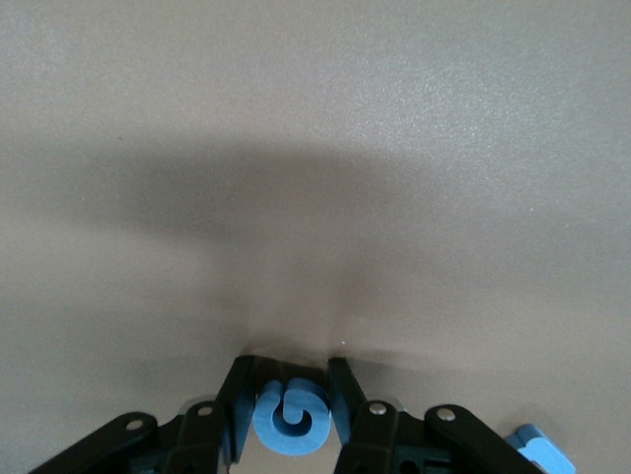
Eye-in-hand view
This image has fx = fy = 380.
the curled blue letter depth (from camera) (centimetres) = 14.4
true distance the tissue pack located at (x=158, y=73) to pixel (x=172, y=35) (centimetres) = No tissue pack in this image.
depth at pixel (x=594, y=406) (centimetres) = 14.7
